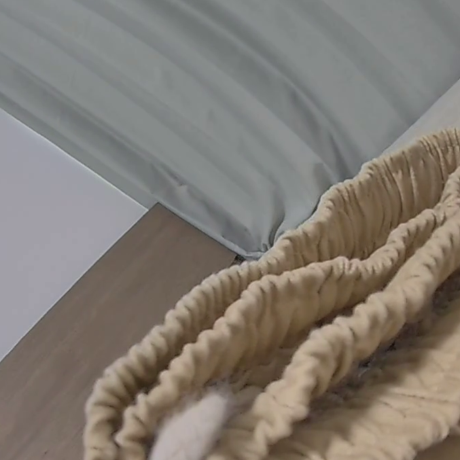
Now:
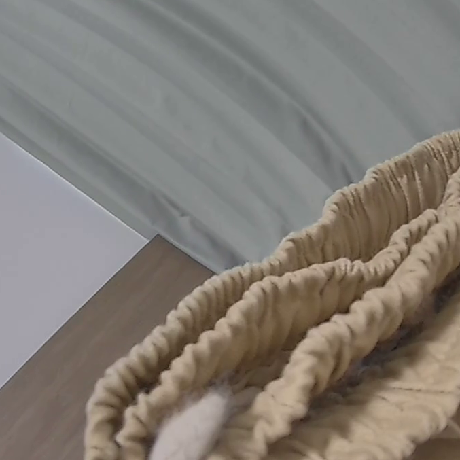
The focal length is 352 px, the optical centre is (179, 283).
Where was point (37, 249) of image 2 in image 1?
[43, 217]
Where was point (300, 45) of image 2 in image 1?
[290, 24]
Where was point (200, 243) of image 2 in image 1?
[197, 210]
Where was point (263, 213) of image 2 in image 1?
[256, 181]
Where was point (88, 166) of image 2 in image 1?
[90, 139]
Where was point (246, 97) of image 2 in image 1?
[240, 72]
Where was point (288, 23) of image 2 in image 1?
[278, 4]
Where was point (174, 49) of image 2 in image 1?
[173, 28]
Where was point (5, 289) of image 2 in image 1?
[15, 255]
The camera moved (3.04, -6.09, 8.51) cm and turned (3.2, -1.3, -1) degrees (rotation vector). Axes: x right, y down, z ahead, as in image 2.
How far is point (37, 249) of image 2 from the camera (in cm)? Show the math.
Same point in image 1: (43, 217)
Lens distortion: too large to triangulate
Estimated depth ≈ 117.9 cm
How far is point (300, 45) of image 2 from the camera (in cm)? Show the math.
Same point in image 1: (290, 24)
Lens distortion: too large to triangulate
Estimated depth ≈ 74.5 cm
